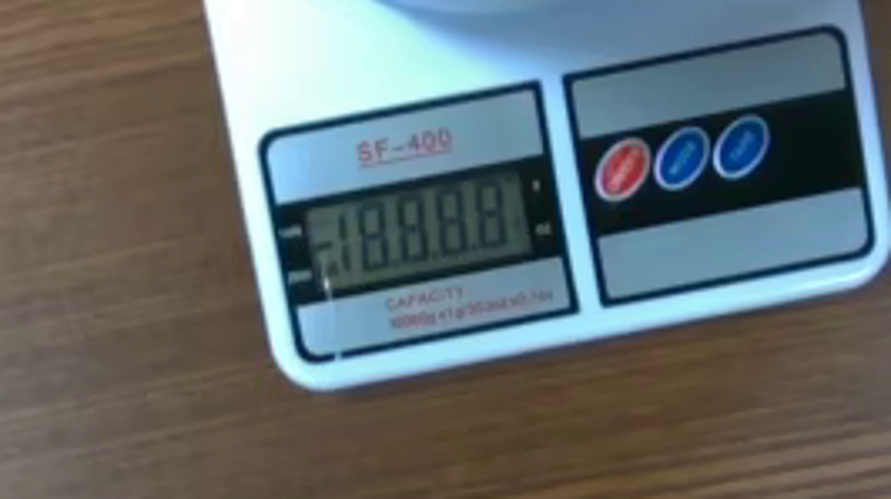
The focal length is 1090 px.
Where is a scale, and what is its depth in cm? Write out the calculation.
Location: (581, 172)
Endpoints: (229, 118), (855, 0)
Size in pixels = √((855 - 229)² + (118 - 0)²) = 637 px
Real size ≈ 15.0 cm
Depth = focal length × real size / size in pixels = 1090 × 15.0 / 637 = 25.7 cm
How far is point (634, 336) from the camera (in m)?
0.275
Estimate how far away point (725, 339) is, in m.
0.275
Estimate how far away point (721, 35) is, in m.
0.255
